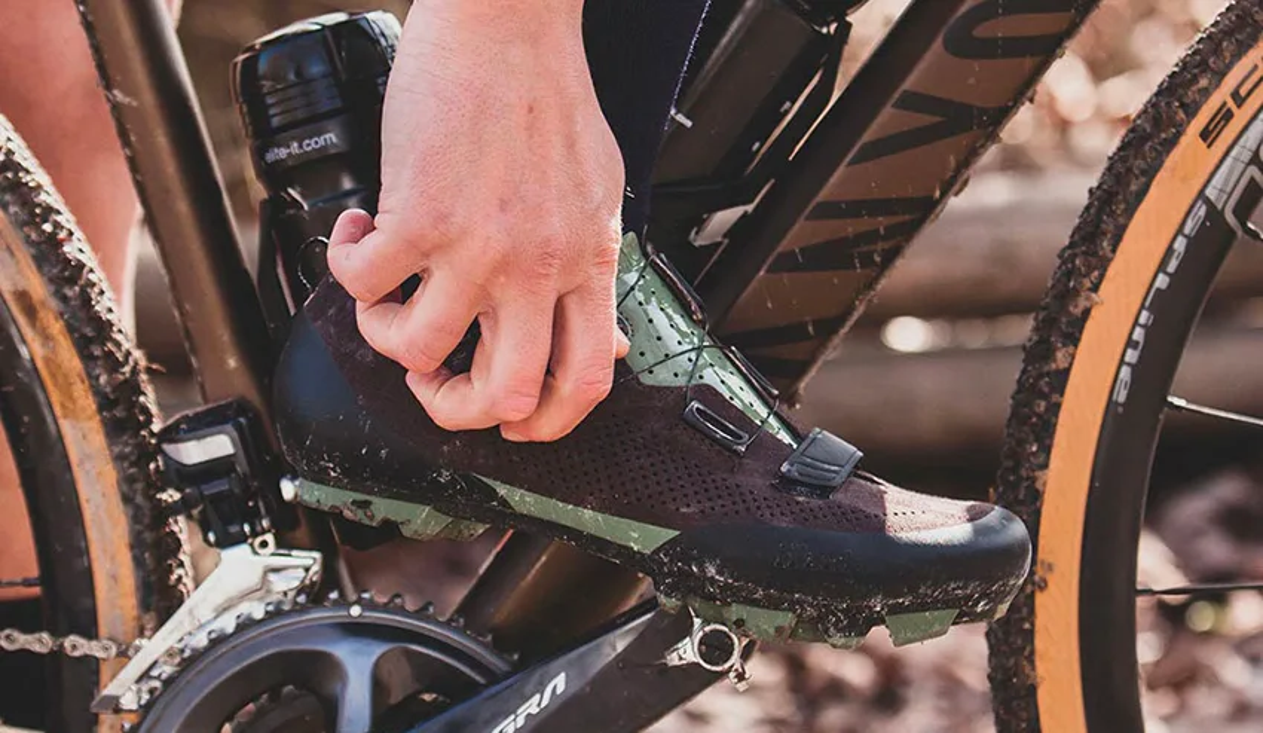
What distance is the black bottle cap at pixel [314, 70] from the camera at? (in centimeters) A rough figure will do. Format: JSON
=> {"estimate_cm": 83}
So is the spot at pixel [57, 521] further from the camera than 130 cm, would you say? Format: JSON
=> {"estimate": false}
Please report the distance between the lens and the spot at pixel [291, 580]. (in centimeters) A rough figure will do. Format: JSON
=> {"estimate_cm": 86}
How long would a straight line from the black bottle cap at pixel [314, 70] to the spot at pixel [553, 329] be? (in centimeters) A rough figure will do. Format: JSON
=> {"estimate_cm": 17}
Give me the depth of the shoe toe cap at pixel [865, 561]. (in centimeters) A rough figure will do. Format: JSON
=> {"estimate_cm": 77}
